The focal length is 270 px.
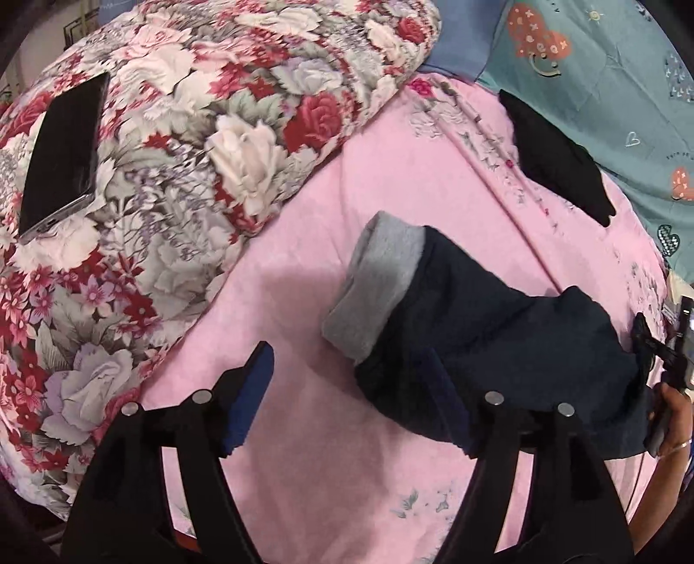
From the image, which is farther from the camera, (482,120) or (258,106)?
(482,120)

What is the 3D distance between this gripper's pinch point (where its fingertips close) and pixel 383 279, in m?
0.06

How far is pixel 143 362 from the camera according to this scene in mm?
118

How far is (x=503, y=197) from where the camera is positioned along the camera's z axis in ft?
0.98

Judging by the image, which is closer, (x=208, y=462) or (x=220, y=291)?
(x=208, y=462)

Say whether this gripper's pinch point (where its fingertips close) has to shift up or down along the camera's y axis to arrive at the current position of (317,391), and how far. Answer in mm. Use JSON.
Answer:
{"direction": "down", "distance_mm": 42}

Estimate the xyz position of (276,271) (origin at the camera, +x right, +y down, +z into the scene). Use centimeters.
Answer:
(-5.4, -0.5, 20.4)

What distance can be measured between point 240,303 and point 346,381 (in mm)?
94

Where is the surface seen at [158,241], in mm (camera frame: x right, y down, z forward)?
(-101, -19, 117)

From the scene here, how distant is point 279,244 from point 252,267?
0.03m

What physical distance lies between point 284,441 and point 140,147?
198 mm

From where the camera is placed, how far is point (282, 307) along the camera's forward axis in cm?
19.2

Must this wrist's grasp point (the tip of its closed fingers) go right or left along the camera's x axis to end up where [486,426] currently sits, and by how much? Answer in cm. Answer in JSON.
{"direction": "right", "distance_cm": 4.2}

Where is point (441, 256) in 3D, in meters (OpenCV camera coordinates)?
(0.065, -0.014, 0.175)

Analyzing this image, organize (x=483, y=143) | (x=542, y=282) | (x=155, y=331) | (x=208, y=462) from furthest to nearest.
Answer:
(x=483, y=143)
(x=542, y=282)
(x=155, y=331)
(x=208, y=462)

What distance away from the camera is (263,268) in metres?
0.20

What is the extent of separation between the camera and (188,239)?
0.447 feet

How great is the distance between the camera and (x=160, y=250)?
0.12 metres

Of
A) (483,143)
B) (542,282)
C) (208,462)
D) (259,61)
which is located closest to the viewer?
(208,462)

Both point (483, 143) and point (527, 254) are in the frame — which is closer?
point (527, 254)

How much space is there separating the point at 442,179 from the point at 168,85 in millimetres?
291

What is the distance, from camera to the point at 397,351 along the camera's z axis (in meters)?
0.15

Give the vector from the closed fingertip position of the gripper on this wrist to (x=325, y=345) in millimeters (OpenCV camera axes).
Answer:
(-15, 13, 55)

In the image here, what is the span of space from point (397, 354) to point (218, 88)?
211 millimetres

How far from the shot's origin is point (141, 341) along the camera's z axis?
116 millimetres

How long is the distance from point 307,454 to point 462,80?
1.988 feet

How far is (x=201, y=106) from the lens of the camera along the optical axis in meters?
0.13
